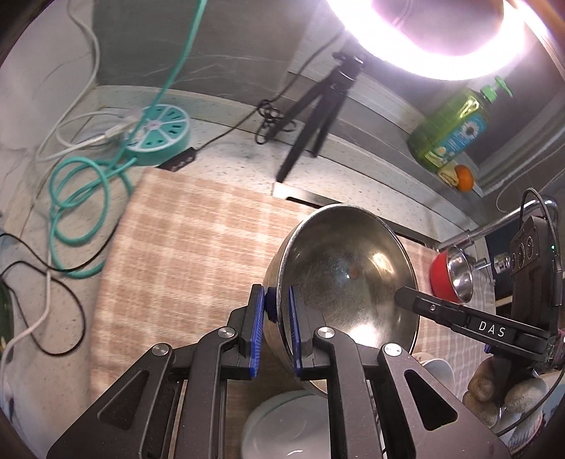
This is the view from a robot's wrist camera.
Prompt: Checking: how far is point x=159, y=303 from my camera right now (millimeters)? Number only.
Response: 178

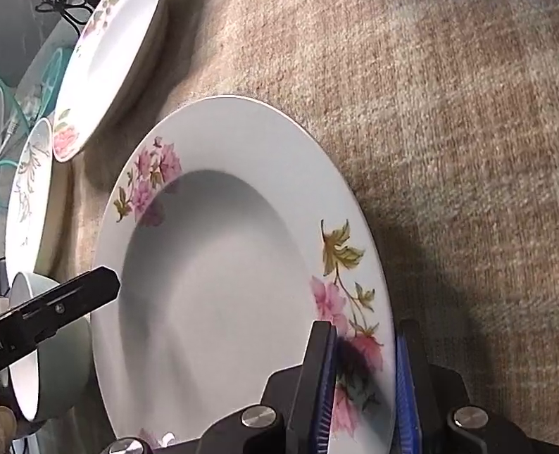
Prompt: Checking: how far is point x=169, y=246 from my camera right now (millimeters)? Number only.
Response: 214

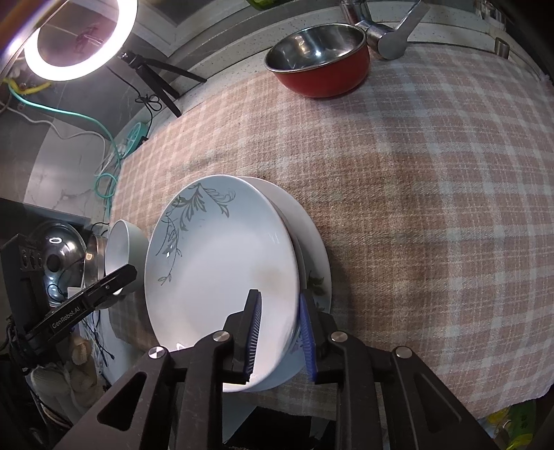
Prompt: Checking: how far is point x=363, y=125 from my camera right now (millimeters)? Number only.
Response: 167

